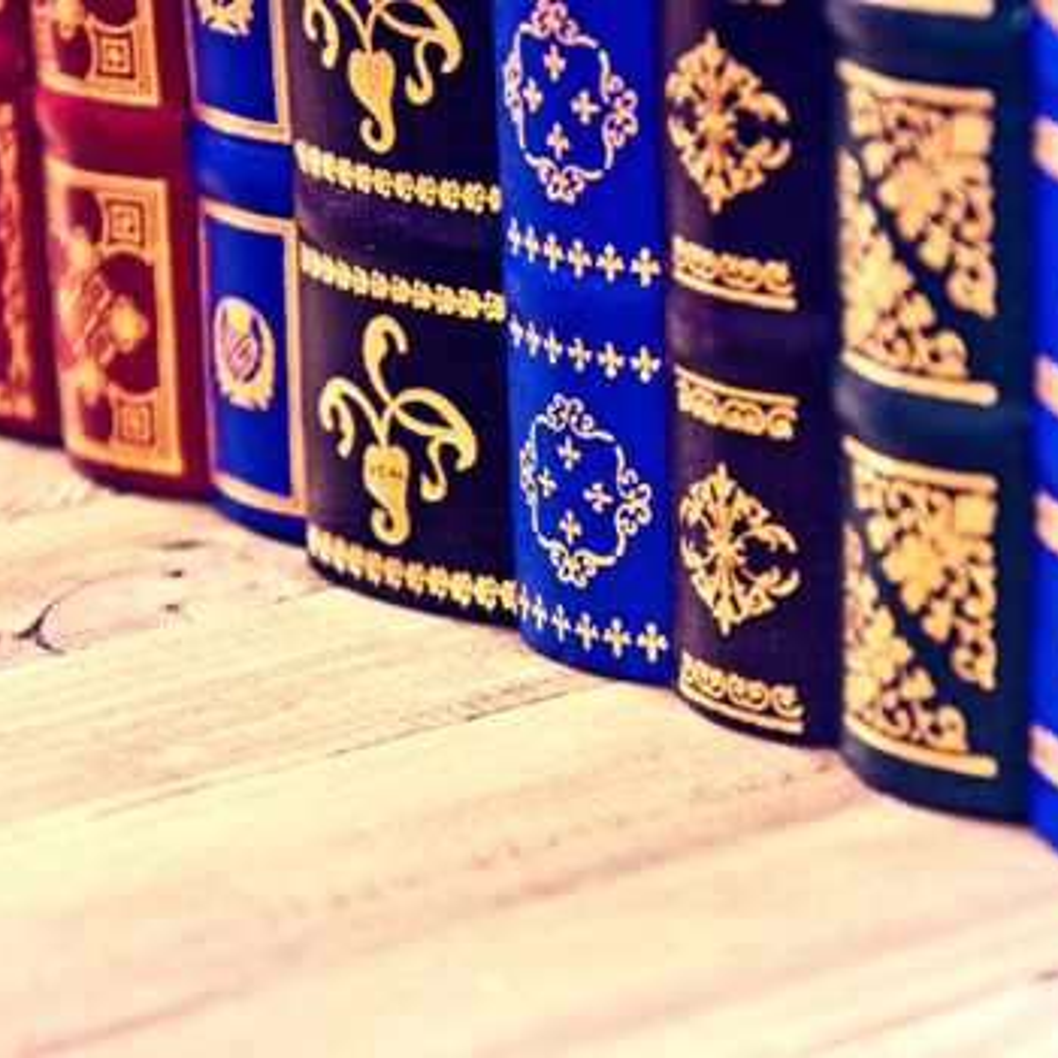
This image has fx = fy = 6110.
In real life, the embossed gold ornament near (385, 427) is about 0.017 m long.
